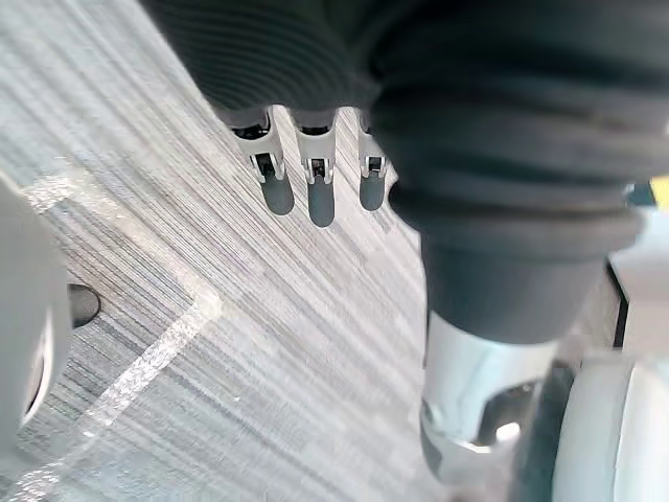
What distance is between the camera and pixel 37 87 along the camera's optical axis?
43.0cm

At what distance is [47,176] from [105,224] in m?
0.090

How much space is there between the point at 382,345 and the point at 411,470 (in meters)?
0.322

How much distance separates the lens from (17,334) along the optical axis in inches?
7.70

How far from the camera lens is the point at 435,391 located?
8.1 cm

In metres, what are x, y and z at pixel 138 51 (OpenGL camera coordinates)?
(-0.329, 0.335, -0.507)

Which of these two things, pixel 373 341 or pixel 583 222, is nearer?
pixel 583 222

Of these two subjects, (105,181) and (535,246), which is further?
(105,181)

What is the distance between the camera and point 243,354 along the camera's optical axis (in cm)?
57.0

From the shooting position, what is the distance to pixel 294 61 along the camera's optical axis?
6.6cm

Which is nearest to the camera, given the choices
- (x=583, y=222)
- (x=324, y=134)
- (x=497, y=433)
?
(x=583, y=222)

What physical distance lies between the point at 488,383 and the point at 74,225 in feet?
1.847

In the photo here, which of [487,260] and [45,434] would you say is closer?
[487,260]

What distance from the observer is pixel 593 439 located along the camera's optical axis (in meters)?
0.867

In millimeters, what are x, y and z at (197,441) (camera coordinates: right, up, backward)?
(-237, -294, -514)

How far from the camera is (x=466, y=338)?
0.067m

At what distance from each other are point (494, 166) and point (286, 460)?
27.10 inches

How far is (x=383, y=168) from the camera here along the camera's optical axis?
0.147 m

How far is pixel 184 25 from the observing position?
0.066 metres

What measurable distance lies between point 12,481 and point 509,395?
1.984 ft

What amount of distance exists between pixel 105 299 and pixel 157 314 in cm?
7.1

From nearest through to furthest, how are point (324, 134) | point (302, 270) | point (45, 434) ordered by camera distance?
point (324, 134) < point (45, 434) < point (302, 270)

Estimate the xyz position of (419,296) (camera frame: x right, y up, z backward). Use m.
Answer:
(0.208, -0.098, -0.862)
